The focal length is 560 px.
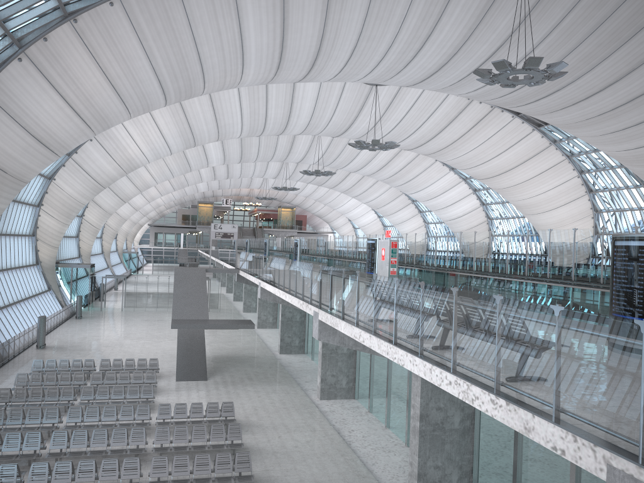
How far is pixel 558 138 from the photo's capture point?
47700 mm

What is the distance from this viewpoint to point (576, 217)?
176 ft

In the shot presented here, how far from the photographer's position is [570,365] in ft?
15.8

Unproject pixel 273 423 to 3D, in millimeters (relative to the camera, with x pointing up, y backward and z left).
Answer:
(-6597, -20207, 1743)

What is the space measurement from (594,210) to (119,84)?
44.2 meters

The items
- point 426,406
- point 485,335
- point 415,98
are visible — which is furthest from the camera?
point 415,98

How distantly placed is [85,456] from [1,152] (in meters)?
15.5

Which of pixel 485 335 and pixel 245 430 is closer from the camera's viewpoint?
pixel 485 335

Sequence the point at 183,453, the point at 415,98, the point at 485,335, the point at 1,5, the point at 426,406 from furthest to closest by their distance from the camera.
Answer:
1. the point at 415,98
2. the point at 1,5
3. the point at 183,453
4. the point at 426,406
5. the point at 485,335

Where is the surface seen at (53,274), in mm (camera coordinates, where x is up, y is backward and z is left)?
(-2689, -45418, 21843)

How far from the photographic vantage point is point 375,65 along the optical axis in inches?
1241

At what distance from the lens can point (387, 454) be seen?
17876 mm

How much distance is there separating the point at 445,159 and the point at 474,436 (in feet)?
142

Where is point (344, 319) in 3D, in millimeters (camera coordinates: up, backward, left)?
(-1599, -11387, -456)

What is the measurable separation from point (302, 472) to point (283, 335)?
58.2 ft

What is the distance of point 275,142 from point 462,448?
52156mm

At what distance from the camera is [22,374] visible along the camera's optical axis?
2265cm

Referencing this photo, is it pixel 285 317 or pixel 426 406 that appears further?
pixel 285 317

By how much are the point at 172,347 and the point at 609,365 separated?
32.0 m

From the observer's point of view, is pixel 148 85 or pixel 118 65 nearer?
pixel 118 65

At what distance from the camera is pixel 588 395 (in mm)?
4595

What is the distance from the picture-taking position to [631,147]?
3741 centimetres

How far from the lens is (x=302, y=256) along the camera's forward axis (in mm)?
37587
